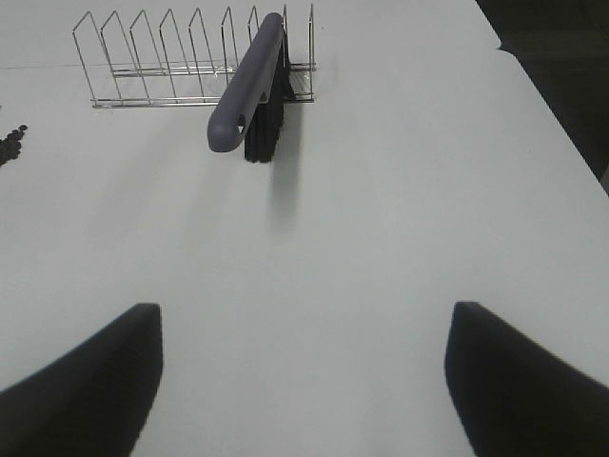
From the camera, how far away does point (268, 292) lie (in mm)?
432

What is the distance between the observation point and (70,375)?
8.2cm

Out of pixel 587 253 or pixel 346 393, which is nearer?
pixel 346 393

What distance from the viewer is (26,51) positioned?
752 millimetres

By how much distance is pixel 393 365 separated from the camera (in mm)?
382

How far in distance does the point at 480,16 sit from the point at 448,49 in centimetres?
13.4

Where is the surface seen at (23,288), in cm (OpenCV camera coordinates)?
(-25.8, 7.1, 44.1)

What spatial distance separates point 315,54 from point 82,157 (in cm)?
37.0

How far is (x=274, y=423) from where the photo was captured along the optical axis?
13.87 inches

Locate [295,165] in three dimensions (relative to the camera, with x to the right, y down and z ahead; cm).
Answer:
(-1.1, -5.5, 55.5)

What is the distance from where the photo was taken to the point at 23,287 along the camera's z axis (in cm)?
44.2

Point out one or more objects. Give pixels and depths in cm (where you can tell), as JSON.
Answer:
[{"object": "brush", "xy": [249, 86], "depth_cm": 45.1}, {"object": "wire rack", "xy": [182, 67]}, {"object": "beans", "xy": [11, 145], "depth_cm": 58.7}]

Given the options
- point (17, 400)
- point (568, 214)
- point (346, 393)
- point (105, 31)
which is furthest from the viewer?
point (105, 31)

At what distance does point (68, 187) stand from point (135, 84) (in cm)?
21.2

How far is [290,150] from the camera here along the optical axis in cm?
57.3

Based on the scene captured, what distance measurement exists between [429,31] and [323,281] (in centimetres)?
52.5

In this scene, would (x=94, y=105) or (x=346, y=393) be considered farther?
(x=94, y=105)

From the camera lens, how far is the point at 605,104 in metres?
2.024
